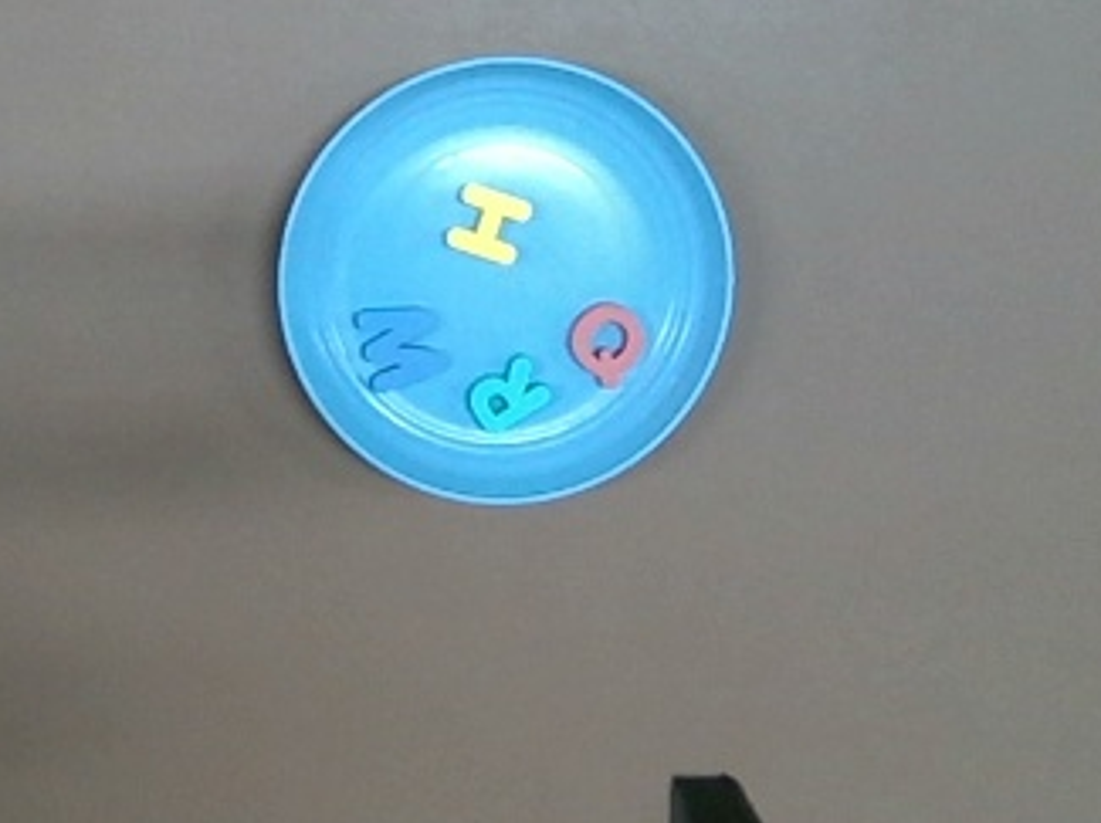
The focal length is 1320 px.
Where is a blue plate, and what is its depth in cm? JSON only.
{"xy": [506, 272], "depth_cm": 58.6}
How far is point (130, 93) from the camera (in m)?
0.575
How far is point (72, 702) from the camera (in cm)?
63.0
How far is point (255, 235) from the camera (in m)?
0.587
